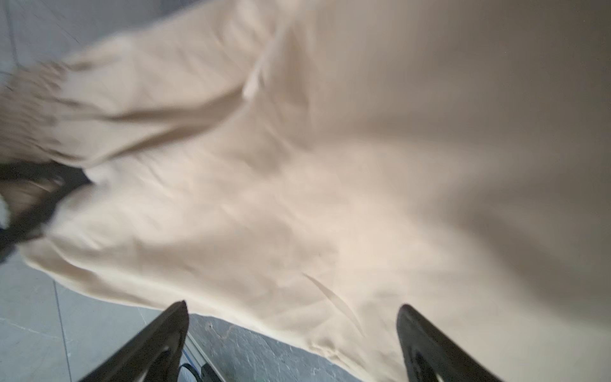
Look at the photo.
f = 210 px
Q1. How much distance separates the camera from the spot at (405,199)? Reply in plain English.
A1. Looking through the camera, the spot at (405,199) is about 147 mm away.

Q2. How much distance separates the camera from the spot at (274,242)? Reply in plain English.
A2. Looking through the camera, the spot at (274,242) is about 175 mm away.

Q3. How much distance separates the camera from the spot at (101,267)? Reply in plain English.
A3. Looking through the camera, the spot at (101,267) is about 158 mm away.

